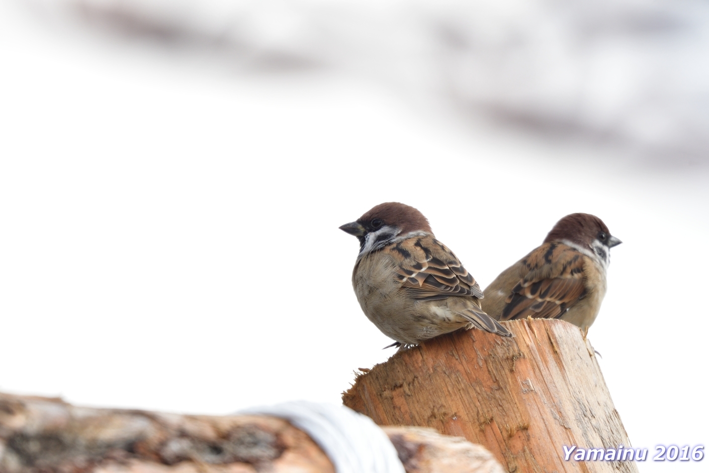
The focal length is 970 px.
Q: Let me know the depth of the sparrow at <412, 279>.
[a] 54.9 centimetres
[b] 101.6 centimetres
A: a
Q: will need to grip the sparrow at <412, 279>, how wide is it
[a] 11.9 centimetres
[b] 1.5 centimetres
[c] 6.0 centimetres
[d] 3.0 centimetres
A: c
